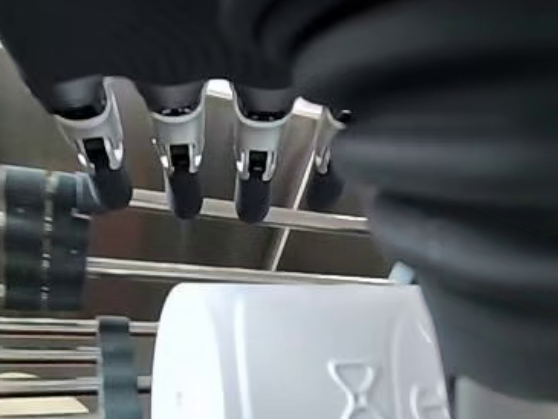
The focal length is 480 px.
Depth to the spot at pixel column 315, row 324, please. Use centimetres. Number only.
10.9
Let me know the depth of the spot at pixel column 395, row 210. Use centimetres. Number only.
6.2
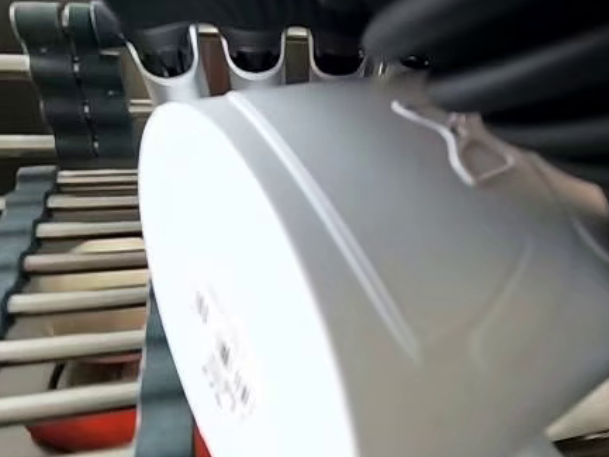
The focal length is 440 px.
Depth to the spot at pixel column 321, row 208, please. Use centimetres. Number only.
6.5
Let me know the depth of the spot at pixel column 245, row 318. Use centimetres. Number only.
7.3
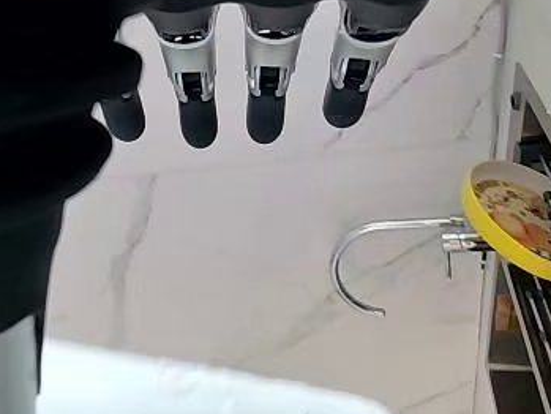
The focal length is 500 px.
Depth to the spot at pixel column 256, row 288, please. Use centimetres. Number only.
110.3
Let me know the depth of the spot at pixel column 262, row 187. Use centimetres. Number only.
93.1
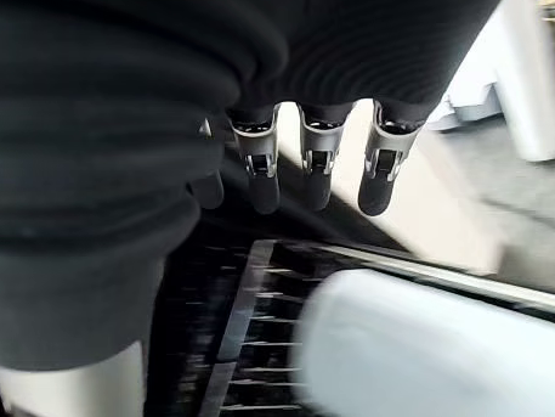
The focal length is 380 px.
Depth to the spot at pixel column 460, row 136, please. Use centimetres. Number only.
67.6
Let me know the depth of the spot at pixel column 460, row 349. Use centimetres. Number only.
16.7
